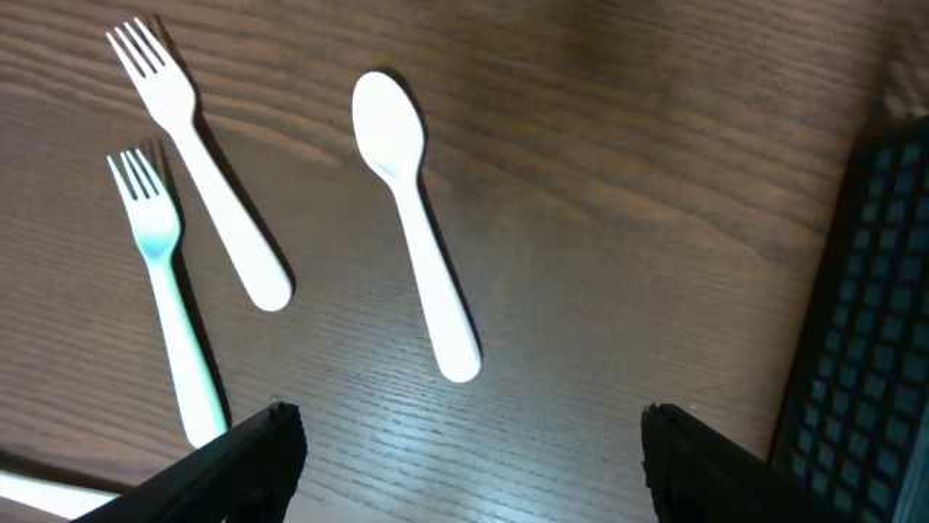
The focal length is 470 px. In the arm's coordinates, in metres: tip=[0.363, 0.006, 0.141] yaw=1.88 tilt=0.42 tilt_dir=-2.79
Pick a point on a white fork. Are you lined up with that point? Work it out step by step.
White fork: pixel (163, 86)
Where the gripper would land: (471, 318)
Offset right in the image ≈ -0.161 m
Offset up in the image ≈ 0.118 m
Image right, in the arm's axes = (cos(yaw), sin(yaw)) = (cos(1.88), sin(1.88)) = (-0.304, 0.953)
Image up, in the arm's axes = (-sin(yaw), cos(yaw)) = (-0.953, -0.304)
Move = offset right × image right + offset up × image up = -0.161 × (-0.304, 0.953) + 0.118 × (-0.953, -0.304) = (-0.064, -0.189) m
Goal = tip + move = (0.363, 0.006) + (-0.064, -0.189) = (0.299, -0.183) m
Length of the move = √((-0.064)² + (-0.189)²) = 0.200 m
Lined up (within 0.02 m)? 0.200 ≥ 0.02, so no
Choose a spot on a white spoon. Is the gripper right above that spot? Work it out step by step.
White spoon: pixel (388, 125)
Where the gripper would land: (471, 318)
Offset right in the image ≈ -0.042 m
Offset up in the image ≈ 0.098 m
Image right, in the arm's axes = (cos(yaw), sin(yaw)) = (cos(1.88), sin(1.88)) = (-0.304, 0.953)
Image up, in the arm's axes = (-sin(yaw), cos(yaw)) = (-0.953, -0.304)
Move = offset right × image right + offset up × image up = -0.042 × (-0.304, 0.953) + 0.098 × (-0.953, -0.304) = (-0.081, -0.070) m
Goal = tip + move = (0.363, 0.006) + (-0.081, -0.070) = (0.282, -0.064) m
Length of the move = √((-0.081)² + (-0.070)²) = 0.107 m
Lined up (within 0.02 m)? 0.107 ≥ 0.02, so no
